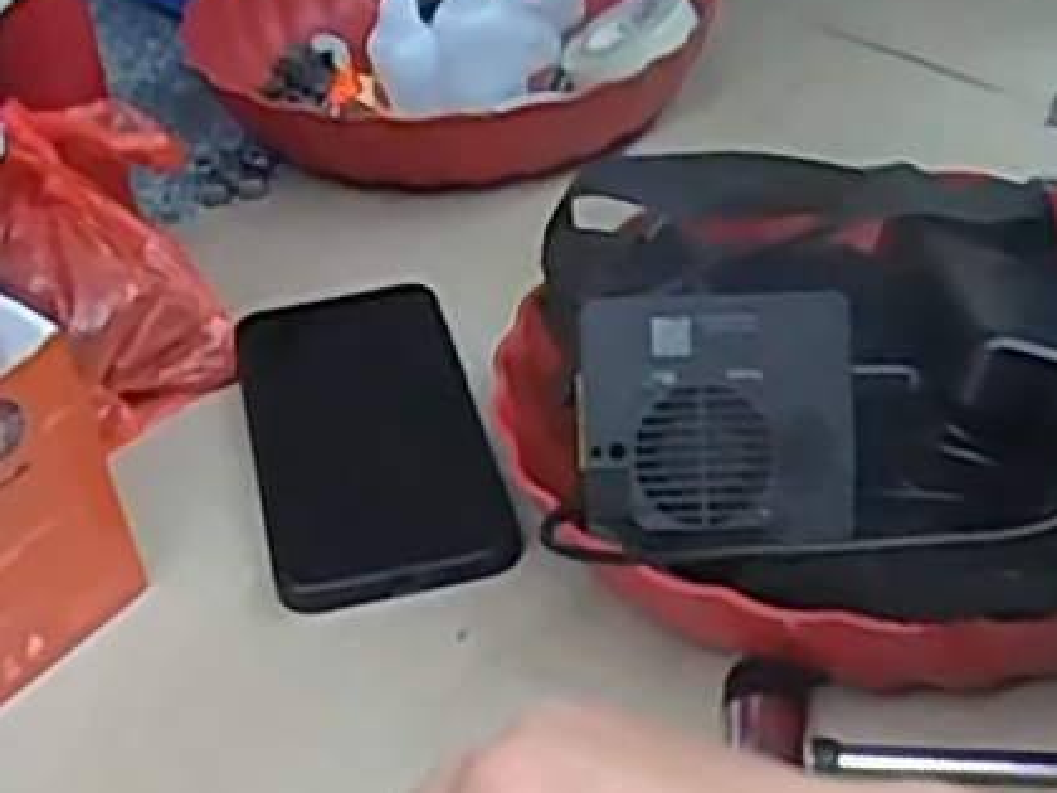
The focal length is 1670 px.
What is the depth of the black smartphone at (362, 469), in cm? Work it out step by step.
Edges: (347, 293), (408, 595)
Actual size across the view ≈ 10.8 cm
Size in the image = √((408 − 347)² + (595 − 293)²) = 308 px
Distance = focal length × actual size ÷ size in the image = 1670 × 10.8 ÷ 308 = 58.6 cm
